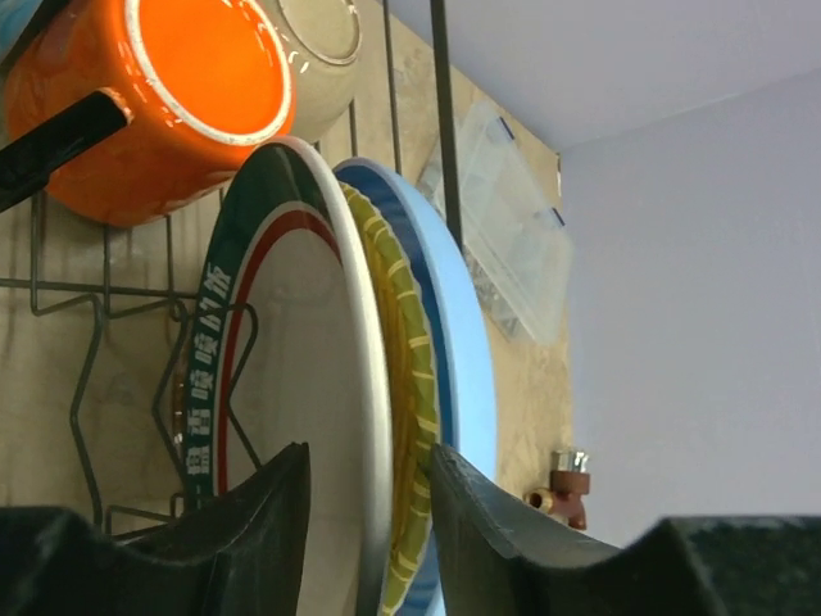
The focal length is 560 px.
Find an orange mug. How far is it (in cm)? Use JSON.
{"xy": [145, 103], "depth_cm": 18.5}
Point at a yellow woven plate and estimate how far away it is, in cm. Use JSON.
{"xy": [404, 334], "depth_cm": 14.0}
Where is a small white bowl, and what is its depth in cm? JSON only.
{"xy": [318, 39], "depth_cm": 27.3}
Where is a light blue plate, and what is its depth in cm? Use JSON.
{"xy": [466, 347], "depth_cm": 15.0}
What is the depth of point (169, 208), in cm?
24.3
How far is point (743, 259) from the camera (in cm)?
57.7
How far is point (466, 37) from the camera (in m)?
0.54
